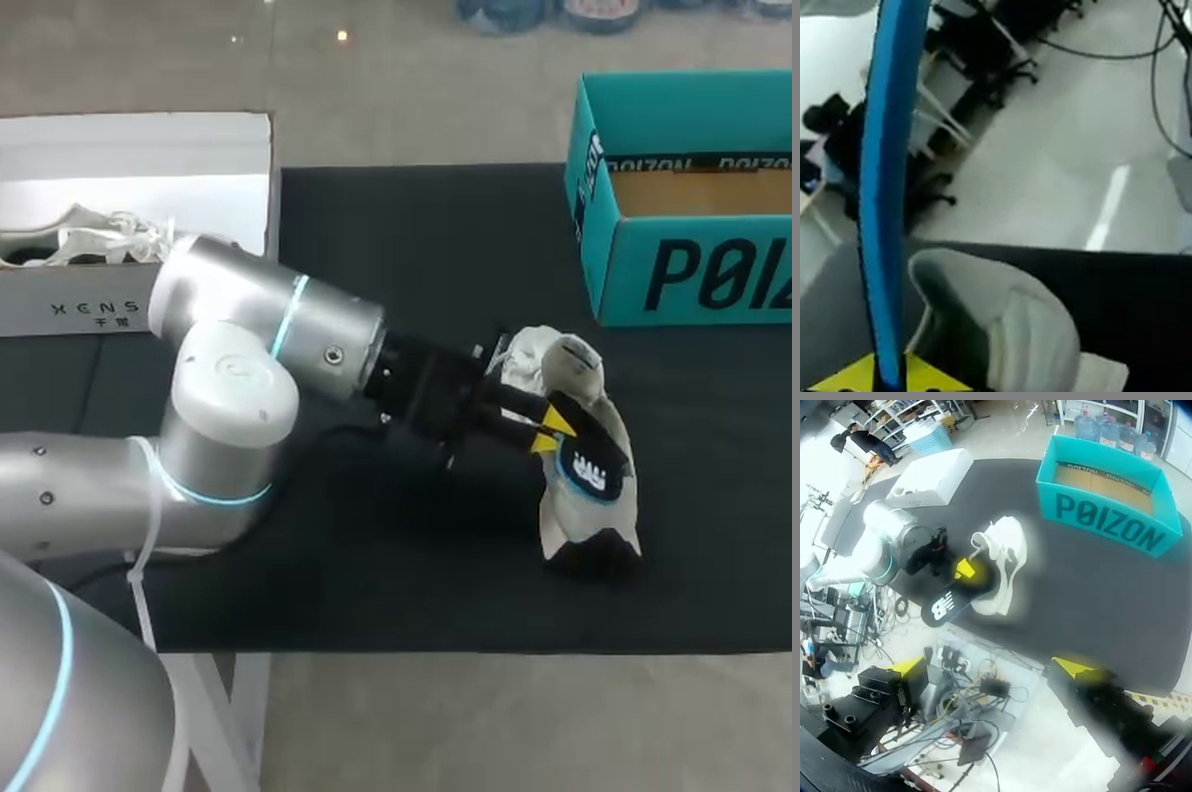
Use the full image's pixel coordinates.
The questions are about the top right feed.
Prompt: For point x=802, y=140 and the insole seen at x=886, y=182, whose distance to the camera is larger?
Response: Point x=802, y=140 is more distant.

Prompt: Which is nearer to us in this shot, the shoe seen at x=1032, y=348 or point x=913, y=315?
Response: That's the shoe seen at x=1032, y=348.

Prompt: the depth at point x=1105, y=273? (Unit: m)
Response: About 0.227 meters.

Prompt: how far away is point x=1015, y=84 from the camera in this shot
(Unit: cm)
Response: The depth is 326.2 centimeters.

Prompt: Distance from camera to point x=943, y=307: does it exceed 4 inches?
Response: yes

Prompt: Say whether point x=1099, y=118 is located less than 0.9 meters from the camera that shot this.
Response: no

